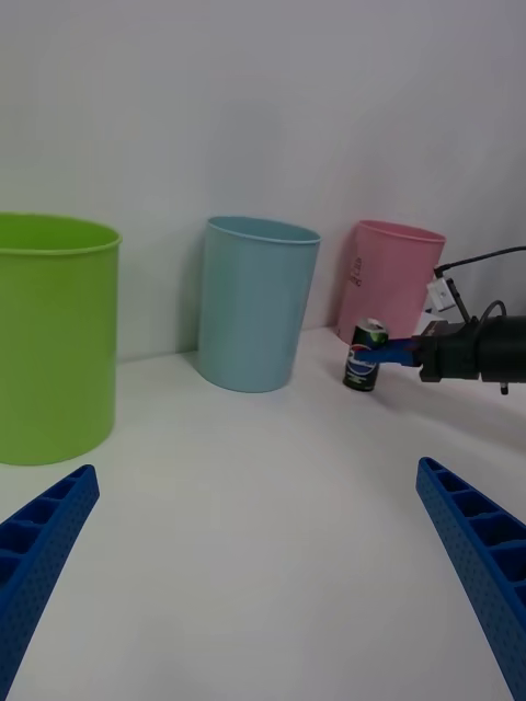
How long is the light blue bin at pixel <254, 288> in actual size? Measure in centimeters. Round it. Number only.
25
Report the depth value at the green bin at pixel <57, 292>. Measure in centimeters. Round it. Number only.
34
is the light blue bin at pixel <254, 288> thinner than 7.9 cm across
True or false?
False.
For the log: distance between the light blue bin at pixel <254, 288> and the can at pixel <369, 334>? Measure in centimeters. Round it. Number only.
17
